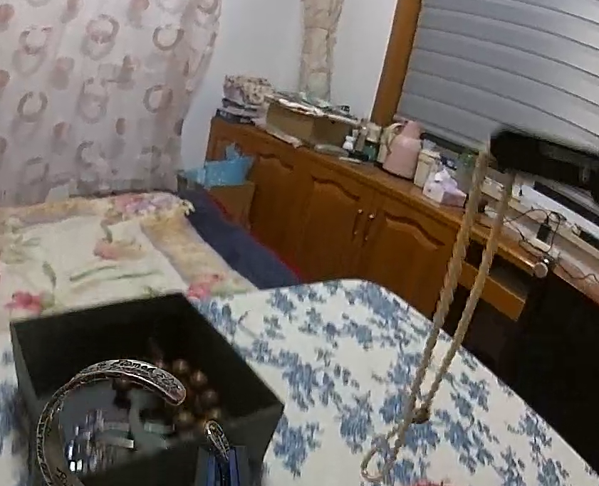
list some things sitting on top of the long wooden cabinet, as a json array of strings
["pink jug", "cardboard box", "stack of books or papers", "small bottles", "tissue box"]
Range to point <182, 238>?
1.26m
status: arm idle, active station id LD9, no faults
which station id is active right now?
LD9
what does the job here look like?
handling or sorting jewelry
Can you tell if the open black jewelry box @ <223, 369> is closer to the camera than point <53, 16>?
yes
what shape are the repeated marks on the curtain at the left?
they're mostly rings, with some smaller solid dots.
